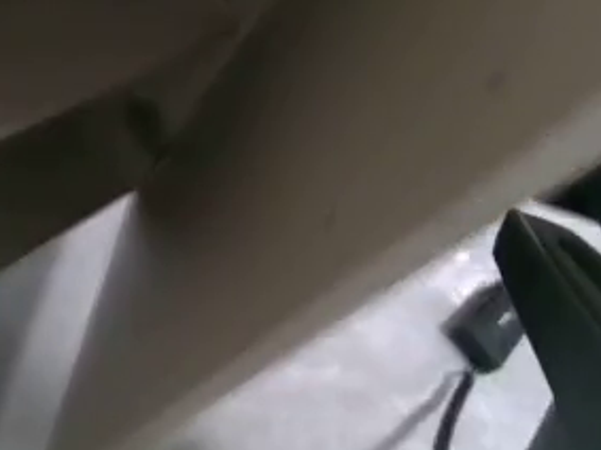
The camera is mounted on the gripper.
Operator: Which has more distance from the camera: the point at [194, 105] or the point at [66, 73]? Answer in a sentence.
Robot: Depth comparison of the point at [66, 73] and the point at [194, 105]: the farther is the point at [194, 105].
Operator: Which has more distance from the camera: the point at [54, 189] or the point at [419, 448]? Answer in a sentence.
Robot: Depth comparison of the point at [419, 448] and the point at [54, 189]: the farther is the point at [419, 448].
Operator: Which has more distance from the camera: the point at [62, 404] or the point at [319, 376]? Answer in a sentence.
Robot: Depth comparison of the point at [319, 376] and the point at [62, 404]: the farther is the point at [319, 376].
